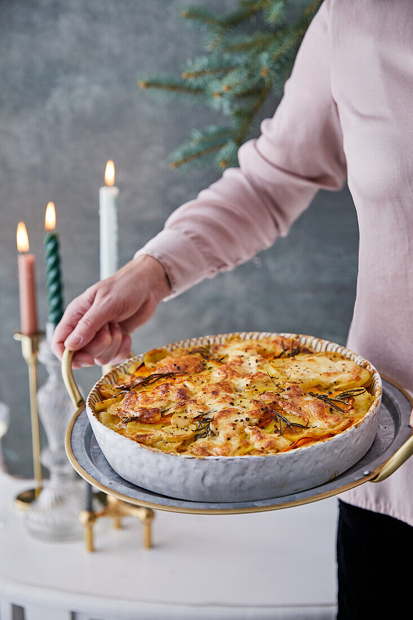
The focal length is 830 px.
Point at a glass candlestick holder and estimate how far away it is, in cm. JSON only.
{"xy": [54, 457], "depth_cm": 118.6}
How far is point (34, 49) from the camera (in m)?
1.40
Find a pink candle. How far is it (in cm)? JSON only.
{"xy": [26, 284], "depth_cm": 113.1}
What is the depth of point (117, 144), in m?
1.44
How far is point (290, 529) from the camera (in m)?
1.19
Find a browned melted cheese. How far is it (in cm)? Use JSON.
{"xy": [236, 397], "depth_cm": 78.8}
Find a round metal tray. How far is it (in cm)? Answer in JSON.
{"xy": [346, 481], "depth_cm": 70.7}
